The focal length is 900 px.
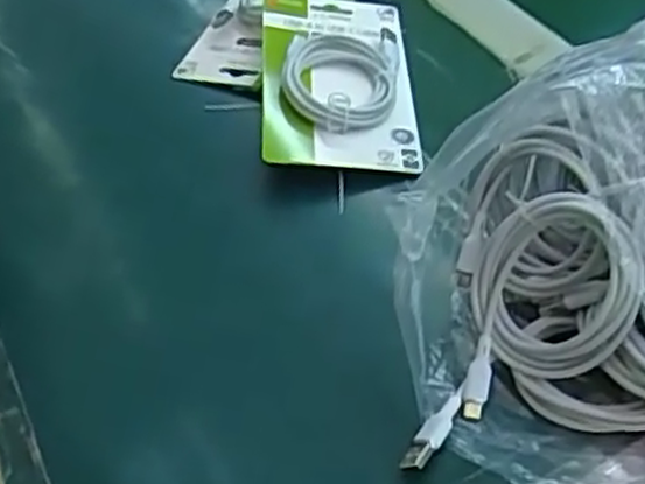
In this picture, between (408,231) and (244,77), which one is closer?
(408,231)

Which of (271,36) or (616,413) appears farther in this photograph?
(271,36)

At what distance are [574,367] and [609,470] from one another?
48 millimetres

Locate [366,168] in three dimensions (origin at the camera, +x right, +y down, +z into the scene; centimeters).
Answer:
(2.7, -4.5, 56.1)

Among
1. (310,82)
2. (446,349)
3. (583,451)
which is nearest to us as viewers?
(583,451)

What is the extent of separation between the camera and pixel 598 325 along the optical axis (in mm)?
408

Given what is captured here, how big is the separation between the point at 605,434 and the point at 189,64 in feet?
1.289

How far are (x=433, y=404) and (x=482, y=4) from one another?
38.8cm

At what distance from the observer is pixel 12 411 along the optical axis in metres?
0.448

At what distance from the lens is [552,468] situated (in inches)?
15.96

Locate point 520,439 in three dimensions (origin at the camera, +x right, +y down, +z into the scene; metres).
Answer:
(0.092, 0.091, 0.417)

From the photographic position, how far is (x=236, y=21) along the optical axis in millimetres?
683

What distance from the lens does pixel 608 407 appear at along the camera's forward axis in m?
0.417

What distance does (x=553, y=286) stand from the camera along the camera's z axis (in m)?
0.462

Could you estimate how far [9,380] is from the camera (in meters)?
0.465

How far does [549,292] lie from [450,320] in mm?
52

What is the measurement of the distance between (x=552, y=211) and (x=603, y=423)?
0.331 ft

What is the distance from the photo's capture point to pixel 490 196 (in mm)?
470

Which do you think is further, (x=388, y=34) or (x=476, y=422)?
(x=388, y=34)

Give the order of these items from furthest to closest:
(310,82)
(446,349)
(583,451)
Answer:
(310,82)
(446,349)
(583,451)

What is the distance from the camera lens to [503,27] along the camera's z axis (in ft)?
2.274

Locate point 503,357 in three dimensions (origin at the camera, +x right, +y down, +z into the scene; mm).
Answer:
(88, 56, 441)

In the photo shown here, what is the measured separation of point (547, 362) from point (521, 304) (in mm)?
55
